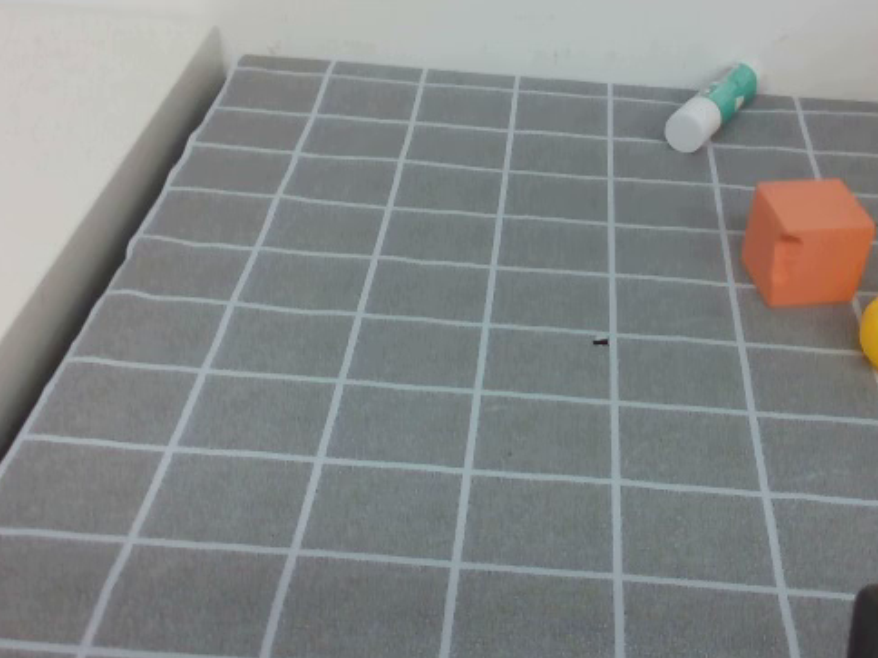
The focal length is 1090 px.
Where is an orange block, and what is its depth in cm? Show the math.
Location: (809, 229)
Edge pixels: (744, 242), (869, 242)
Span in the image = 869 - 744 = 125 px
Actual span: about 5.0 cm
Distance = focal length * actual span / span in the image = 1090 * 5.0 / 125 = 43.6 cm
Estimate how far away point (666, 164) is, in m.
0.532
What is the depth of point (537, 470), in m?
0.369
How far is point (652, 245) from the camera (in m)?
0.476
